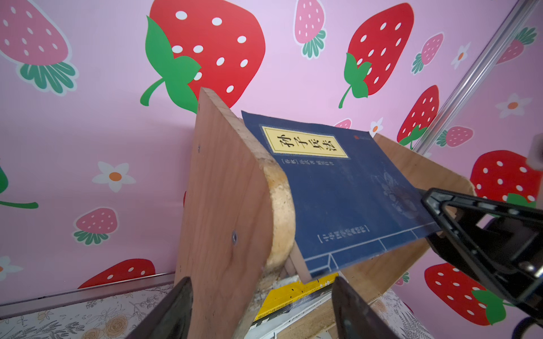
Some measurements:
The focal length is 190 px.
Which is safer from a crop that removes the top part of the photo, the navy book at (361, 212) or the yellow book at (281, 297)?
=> the yellow book
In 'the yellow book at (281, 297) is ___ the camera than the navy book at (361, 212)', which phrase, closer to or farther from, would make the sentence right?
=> farther from
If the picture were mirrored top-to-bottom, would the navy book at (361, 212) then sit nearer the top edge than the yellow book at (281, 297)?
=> no
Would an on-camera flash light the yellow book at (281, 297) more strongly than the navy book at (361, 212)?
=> no
